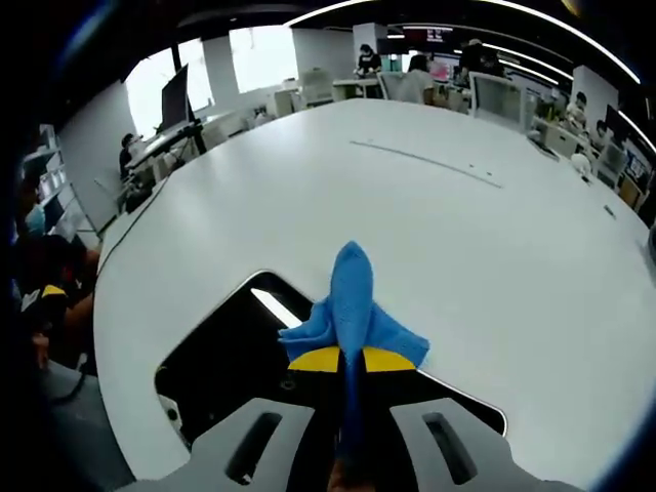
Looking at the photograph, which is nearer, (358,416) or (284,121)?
(358,416)

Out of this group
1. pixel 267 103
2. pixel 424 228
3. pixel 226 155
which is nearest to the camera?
pixel 424 228

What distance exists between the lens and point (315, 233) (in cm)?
21.4

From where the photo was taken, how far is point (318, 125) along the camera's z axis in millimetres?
521

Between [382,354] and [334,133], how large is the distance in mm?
475

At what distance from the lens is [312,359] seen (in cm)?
9.2

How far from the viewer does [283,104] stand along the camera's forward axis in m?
3.492

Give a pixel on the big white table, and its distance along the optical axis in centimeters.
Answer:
(483,246), 18.1 centimeters

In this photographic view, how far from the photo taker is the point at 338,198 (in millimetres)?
253

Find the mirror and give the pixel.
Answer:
(236, 359)

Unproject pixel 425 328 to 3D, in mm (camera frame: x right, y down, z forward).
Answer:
(59, 54, 137)

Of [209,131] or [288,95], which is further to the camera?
[288,95]

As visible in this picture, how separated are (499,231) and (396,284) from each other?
14.4 centimetres

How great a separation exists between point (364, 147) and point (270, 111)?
4.834 m

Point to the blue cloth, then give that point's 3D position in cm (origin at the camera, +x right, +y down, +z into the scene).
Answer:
(354, 302), at (0.7, 2.8, 11.4)

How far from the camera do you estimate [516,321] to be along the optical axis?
0.409 ft

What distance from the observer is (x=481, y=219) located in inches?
8.17

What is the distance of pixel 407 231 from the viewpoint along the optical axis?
0.204 m

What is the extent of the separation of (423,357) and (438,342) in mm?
24

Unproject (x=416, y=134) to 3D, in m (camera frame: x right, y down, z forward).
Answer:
(0.169, -0.260, 0.415)
